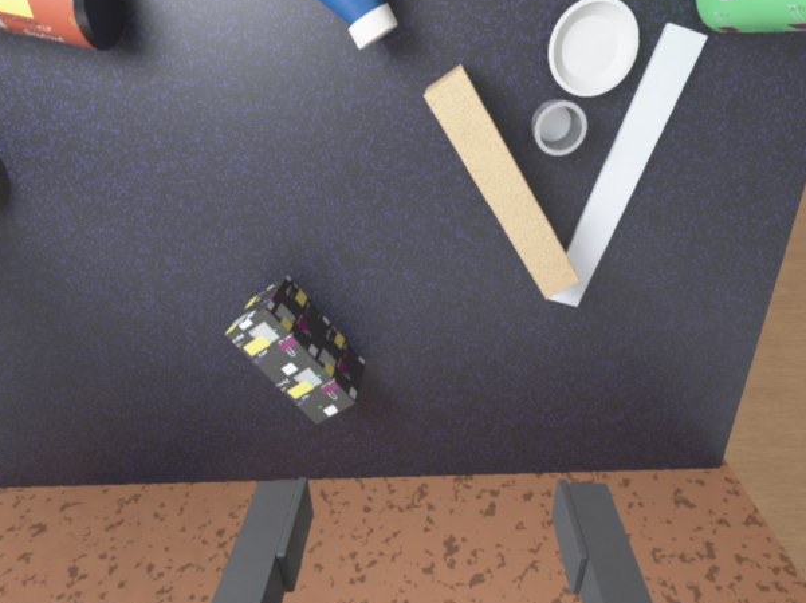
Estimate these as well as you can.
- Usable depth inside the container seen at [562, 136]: 0.028 m
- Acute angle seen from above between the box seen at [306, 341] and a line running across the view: 54°
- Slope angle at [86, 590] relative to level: 90°
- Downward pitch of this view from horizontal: 62°
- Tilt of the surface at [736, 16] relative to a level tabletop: 90°
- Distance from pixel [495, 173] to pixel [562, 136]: 0.081 m
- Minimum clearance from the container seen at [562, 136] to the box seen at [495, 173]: 0.020 m
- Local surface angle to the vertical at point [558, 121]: 90°
